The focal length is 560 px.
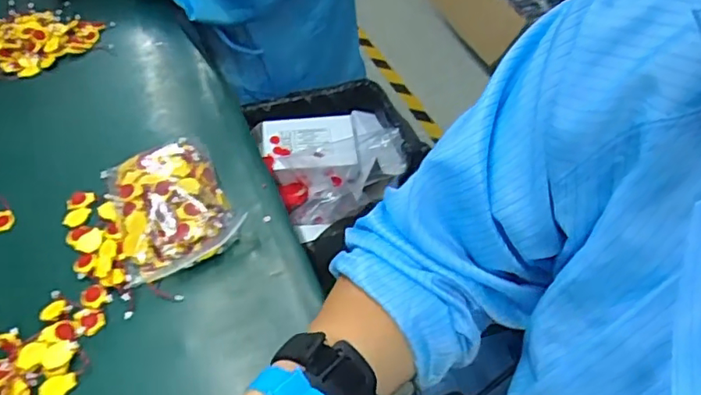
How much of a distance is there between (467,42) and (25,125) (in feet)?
5.266

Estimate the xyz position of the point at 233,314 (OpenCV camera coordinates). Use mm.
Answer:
(-96, 96, 459)

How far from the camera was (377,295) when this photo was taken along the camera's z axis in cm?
35.4

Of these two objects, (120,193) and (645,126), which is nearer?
(645,126)

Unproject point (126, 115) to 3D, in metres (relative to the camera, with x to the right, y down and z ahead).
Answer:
(-0.260, -0.095, 0.653)

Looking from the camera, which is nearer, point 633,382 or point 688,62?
point 688,62

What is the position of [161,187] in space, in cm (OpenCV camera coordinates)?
(-17.0, -0.9, 50.8)

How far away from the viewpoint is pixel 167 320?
459 mm

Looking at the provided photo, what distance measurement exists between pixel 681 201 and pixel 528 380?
0.144m

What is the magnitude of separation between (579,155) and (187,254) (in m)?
0.337

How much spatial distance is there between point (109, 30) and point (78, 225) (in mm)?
378

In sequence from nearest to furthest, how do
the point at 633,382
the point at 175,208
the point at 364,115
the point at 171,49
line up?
the point at 633,382, the point at 175,208, the point at 171,49, the point at 364,115

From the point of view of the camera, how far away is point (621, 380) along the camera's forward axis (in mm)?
270

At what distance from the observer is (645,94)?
236 millimetres

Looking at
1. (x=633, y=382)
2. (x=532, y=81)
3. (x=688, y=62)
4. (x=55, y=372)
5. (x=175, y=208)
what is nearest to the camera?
(x=688, y=62)

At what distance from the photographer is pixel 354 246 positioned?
39.6 centimetres

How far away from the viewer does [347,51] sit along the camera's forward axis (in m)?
1.110

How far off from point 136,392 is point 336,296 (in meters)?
0.178

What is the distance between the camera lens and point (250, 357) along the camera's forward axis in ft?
1.416

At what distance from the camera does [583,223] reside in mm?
292

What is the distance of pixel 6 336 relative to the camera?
0.443 meters

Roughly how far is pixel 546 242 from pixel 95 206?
1.387 ft

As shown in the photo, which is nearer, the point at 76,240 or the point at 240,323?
the point at 240,323
